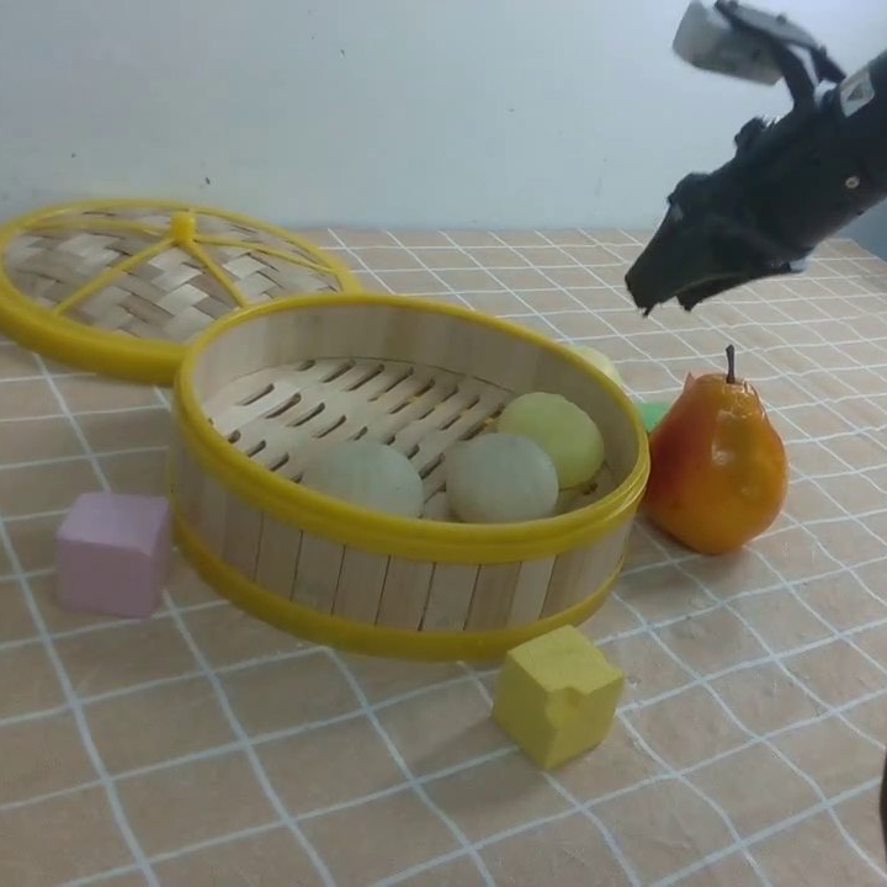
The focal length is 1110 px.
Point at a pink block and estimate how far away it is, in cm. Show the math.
Location: (112, 552)
Endpoints: (108, 614), (117, 494)
Apparent span = √((117 − 108)² + (614 − 494)²) = 120 px
Real span ≈ 4.7 cm
Distance from the camera = focal length × real span / apparent span = 1110 × 4.7 / 120 = 43.5 cm
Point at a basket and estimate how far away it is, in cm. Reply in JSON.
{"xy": [314, 371], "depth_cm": 58.7}
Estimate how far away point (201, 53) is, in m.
0.74
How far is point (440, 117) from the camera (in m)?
0.88
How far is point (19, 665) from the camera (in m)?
0.40
